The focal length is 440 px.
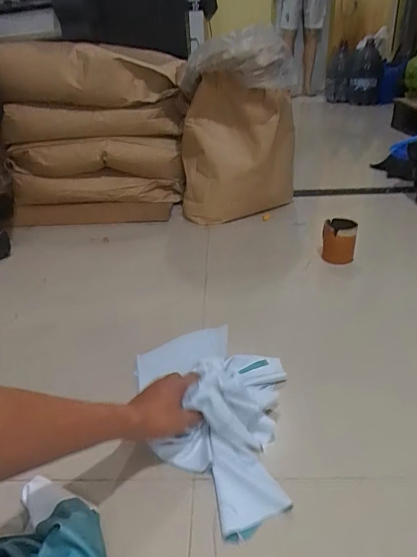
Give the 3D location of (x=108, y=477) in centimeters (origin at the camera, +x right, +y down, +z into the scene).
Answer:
(-14.1, 27.9, 61.6)

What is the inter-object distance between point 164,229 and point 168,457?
0.906 metres

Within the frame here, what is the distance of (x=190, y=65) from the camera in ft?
3.977

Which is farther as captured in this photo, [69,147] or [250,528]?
[69,147]

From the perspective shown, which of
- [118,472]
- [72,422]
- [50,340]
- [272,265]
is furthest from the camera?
[272,265]

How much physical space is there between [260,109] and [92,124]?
21.92 inches

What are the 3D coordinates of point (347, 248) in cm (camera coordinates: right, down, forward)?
(35.3, -7.6, 111.2)

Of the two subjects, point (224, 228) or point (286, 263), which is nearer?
point (286, 263)

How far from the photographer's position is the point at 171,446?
63.8 centimetres

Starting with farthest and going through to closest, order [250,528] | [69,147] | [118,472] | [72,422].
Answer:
[69,147]
[118,472]
[250,528]
[72,422]

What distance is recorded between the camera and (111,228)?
141.7cm

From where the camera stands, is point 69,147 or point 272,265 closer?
point 272,265

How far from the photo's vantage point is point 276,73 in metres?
1.147

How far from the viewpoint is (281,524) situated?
59.5 cm

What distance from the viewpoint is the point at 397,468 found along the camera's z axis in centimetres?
61.4

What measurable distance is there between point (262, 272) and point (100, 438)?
0.731 meters

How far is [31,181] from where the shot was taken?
152.3 cm

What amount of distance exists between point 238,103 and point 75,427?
3.448ft

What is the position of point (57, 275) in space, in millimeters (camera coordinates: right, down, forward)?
(-409, -7, 1188)

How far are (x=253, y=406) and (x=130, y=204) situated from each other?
1086mm

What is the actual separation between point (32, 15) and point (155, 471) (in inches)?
52.46

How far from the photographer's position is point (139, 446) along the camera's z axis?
2.096ft

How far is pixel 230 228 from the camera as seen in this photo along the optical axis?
1.362 m
